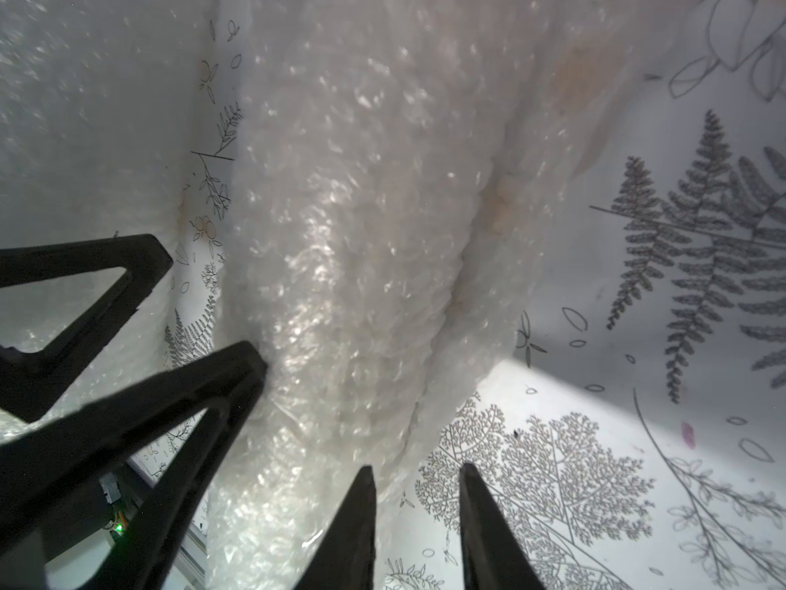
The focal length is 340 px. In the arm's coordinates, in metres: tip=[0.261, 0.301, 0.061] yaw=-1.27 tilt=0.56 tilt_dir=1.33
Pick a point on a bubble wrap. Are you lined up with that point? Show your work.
Bubble wrap: at (63, 73)
Spot straight below the gripper: (472, 402)
Gap right in the picture ≈ -0.148 m
Gap up in the picture ≈ 0.121 m
Picture right, in the arm's axes = (cos(yaw), sin(yaw)) = (cos(-1.27), sin(-1.27)) = (0.296, -0.955)
Picture up, in the arm's axes = (-sin(yaw), cos(yaw)) = (0.955, 0.296)
Move = gap right × picture right + gap up × picture up = -0.148 × (0.296, -0.955) + 0.121 × (0.955, 0.296) = (0.072, 0.177) m
Target = tip + move = (0.261, 0.301) + (0.072, 0.177) = (0.333, 0.478) m
Length of the move = √(0.072² + 0.177²) = 0.191 m
Lined up (within 0.02 m)? 0.191 ≥ 0.02, so no
